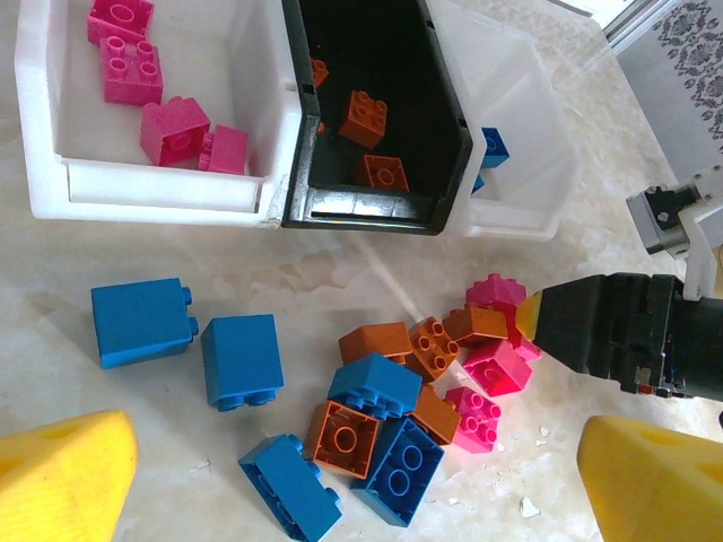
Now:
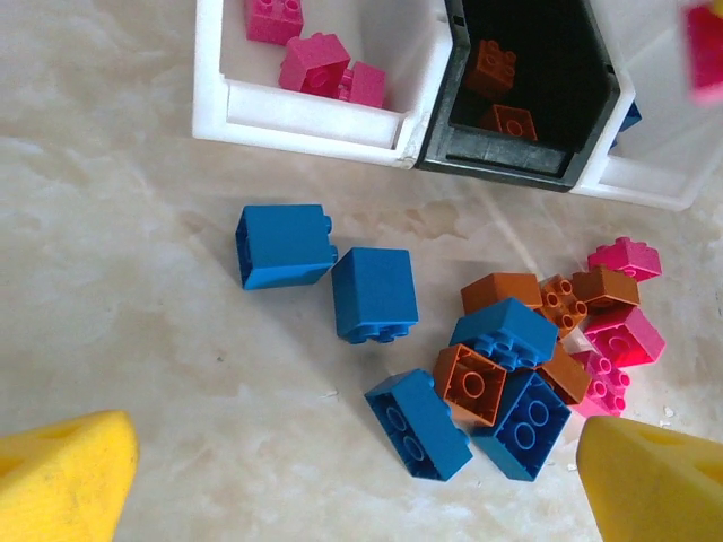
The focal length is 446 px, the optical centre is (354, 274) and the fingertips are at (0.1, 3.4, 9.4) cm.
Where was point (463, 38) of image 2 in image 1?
[313, 106]
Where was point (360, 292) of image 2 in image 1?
[221, 364]
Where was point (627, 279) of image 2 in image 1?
[496, 315]
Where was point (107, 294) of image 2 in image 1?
out of view
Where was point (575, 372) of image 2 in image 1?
[444, 413]
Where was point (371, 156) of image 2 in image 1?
[233, 220]
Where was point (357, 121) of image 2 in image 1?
[214, 189]
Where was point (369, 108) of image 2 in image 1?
[226, 176]
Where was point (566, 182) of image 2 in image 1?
[435, 227]
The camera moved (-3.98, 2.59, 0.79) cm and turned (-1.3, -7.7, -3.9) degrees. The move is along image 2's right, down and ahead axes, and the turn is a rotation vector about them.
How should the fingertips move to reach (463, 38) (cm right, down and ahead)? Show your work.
Same point in image 1: (313, 106)
Lens distortion: small
Without the rotation = (313, 106) rotated by (1.3, 7.7, 3.9) degrees = (385, 94)
Disparity in x = 385 - 463 = -78 px
Pixels from centre = 385 - 354 = 31 px
Depth = (focal length * move right - pixels from centre * move ahead) / disparity = (446 * (-3.98) - 31 * 0.79) / (-78) = (-1775.08 - 24.49) / (-78) = -1799.57 / (-78) = 23.1 cm
Right of the camera: about 5.7 cm
Down from the camera: about -12.4 cm
Offset = (right, down, depth) - fingertips = (5.7, -12.4, 23.1) - (0.1, 3.4, 9.4) = (5.6, -15.8, 13.7) cm
Between the fingers? no
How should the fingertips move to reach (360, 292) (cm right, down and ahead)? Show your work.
Same point in image 1: (221, 364)
Lens distortion: small
Without the rotation = (221, 364) rotated by (1.3, 7.7, 3.9) degrees = (279, 344)
Disparity in x = 279 - 360 = -81 px
Pixels from centre = 279 - 354 = -75 px
Depth = (focal length * move right - pixels from centre * move ahead) / disparity = (446 * (-3.98) - (-75) * 0.79) / (-81) = (-1775.08 - (-59.25)) / (-81) = -1715.83 / (-81) = 21.2 cm
Right of the camera = (x - centre x) * depth / focal length = (360 - 354) * 21.2 / 446 = 0.3 cm
Down from the camera = (y - centre y) * depth / focal length = (292 - 274) * 21.2 / 446 = 0.9 cm
Offset = (right, down, depth) - fingertips = (0.3, 0.9, 21.2) - (0.1, 3.4, 9.4) = (0.2, -2.5, 11.8) cm
Between the fingers? no
